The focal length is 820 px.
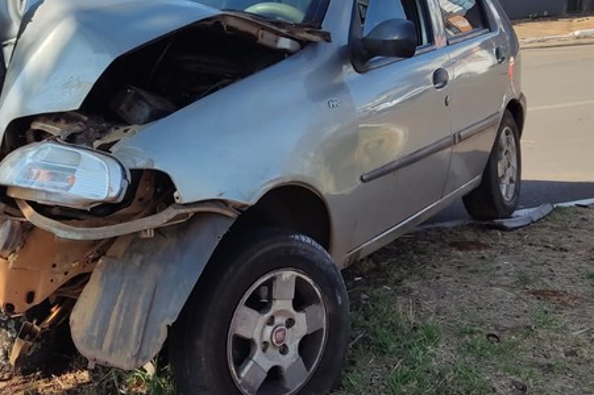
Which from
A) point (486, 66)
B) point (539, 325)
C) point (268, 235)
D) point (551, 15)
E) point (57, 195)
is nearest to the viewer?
point (57, 195)

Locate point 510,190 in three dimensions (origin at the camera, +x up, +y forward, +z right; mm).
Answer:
(50, 5662, 1449)

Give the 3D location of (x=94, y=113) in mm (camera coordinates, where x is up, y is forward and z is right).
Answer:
(303, 2961, -736)

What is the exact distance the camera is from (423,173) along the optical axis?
4.18m

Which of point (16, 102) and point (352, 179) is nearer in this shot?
point (16, 102)

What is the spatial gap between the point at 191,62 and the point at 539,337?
6.67 ft

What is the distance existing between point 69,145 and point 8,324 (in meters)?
0.99

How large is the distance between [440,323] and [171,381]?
1.43 metres

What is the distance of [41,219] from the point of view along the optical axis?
259 centimetres

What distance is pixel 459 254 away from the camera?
500 centimetres

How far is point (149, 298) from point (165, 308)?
6cm

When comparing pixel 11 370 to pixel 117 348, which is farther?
pixel 11 370

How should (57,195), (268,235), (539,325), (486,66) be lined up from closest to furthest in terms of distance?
(57,195), (268,235), (539,325), (486,66)

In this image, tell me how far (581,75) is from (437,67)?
955cm

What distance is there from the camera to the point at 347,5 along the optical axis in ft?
12.0

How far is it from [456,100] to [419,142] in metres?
0.53

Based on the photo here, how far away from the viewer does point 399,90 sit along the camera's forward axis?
3845mm

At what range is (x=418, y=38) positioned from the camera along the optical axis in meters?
4.26

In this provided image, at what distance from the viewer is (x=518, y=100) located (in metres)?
5.59

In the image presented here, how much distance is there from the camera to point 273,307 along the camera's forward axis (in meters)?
3.03

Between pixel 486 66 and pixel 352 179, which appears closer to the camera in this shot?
pixel 352 179

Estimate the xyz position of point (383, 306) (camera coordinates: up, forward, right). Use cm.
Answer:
(-52, 401, 42)

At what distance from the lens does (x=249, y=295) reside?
2.98 metres
